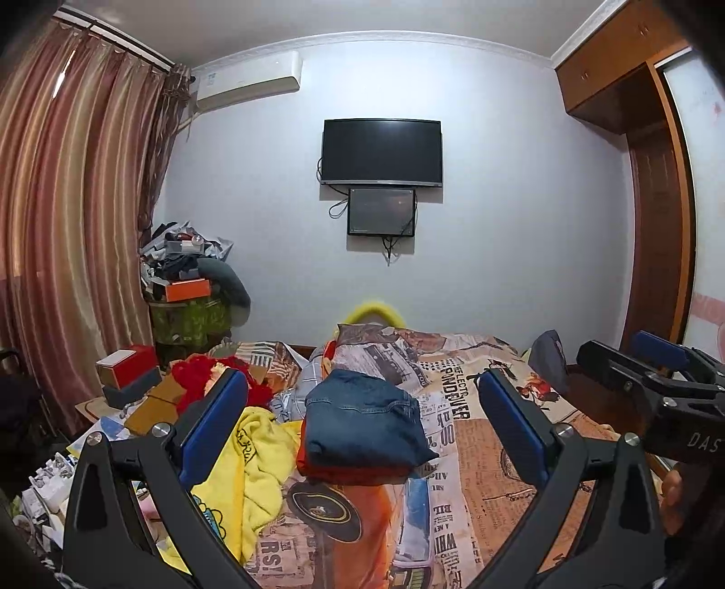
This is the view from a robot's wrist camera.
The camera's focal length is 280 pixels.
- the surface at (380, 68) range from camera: 4.6 feet
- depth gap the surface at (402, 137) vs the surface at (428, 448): 3.3 feet
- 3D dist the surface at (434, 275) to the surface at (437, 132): 2.9 feet
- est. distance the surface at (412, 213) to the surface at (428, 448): 4.3 feet
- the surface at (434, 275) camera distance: 5.5 feet
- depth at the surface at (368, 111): 4.9 feet
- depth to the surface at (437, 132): 4.7 feet
